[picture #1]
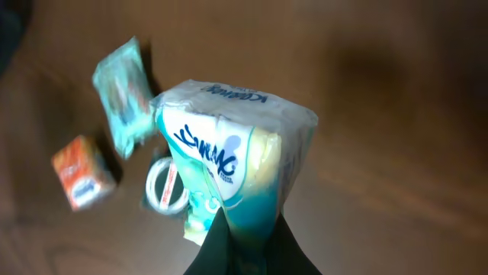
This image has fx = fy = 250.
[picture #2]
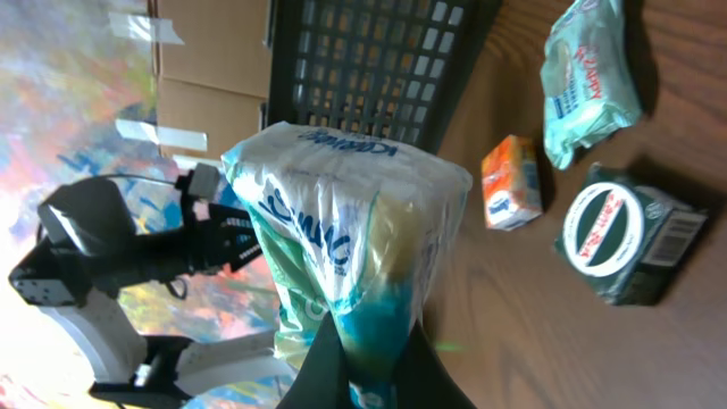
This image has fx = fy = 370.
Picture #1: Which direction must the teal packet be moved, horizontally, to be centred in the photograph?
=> right
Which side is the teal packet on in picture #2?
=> right
